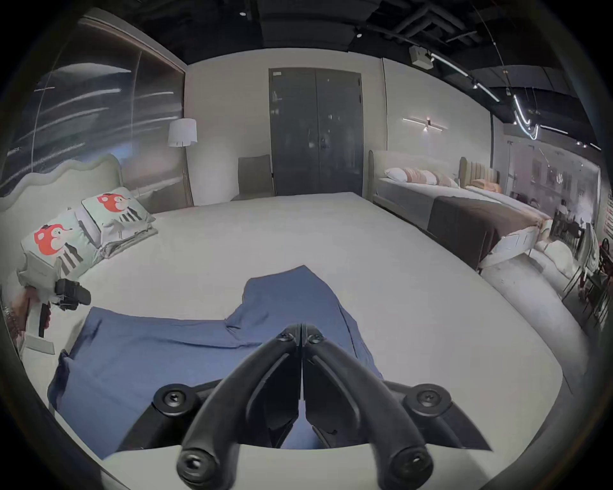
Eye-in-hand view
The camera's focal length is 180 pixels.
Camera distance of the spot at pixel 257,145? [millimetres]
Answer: 2361 millimetres
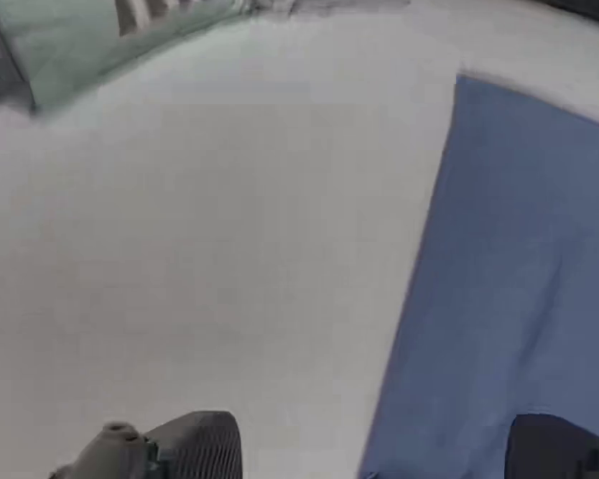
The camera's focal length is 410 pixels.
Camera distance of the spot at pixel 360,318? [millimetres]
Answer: 213 millimetres
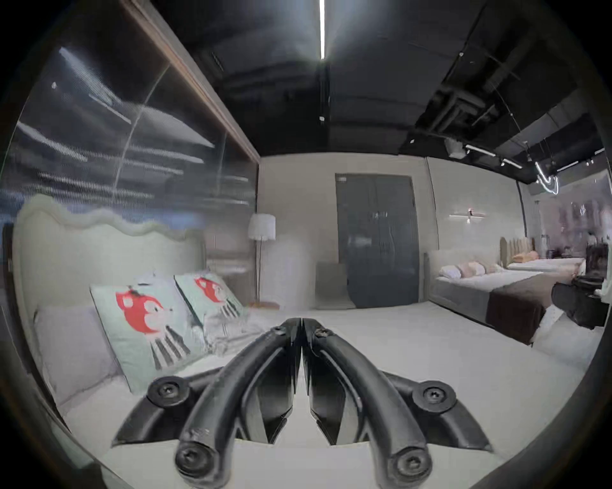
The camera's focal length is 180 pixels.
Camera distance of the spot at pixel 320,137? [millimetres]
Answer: 3056 millimetres
